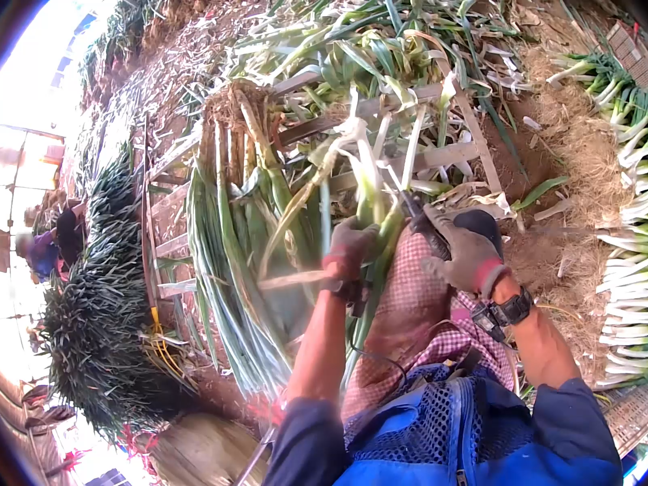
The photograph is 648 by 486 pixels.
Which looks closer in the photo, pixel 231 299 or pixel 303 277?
pixel 303 277

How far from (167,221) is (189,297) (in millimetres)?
419

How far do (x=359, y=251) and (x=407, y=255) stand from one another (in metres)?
0.09

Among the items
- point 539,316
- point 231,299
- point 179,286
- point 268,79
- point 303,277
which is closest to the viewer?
point 539,316

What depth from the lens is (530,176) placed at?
627mm

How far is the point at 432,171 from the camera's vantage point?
0.73 meters

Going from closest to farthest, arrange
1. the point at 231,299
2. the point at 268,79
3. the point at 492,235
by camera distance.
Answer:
the point at 492,235
the point at 231,299
the point at 268,79

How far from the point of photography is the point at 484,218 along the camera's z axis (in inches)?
15.06

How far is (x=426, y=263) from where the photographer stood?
1.161ft

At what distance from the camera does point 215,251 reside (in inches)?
22.87

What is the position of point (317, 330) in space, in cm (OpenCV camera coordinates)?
(-1.1, 12.8, 34.9)

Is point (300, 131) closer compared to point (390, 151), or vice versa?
point (300, 131)

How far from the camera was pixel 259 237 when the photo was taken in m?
0.57

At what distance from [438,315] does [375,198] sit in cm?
26.2

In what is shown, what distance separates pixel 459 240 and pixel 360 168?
26.5cm

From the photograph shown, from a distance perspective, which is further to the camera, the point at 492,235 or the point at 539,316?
the point at 492,235

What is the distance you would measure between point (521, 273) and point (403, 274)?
23.44 inches

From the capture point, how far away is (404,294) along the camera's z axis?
400 millimetres

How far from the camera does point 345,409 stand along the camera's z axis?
15.02 inches

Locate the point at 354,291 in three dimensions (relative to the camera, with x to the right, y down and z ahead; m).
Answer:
(0.052, 0.082, 0.413)

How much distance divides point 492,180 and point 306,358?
0.52 metres

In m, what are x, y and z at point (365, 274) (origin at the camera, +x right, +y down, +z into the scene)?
(0.080, 0.061, 0.471)

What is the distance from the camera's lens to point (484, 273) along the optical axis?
0.28 meters
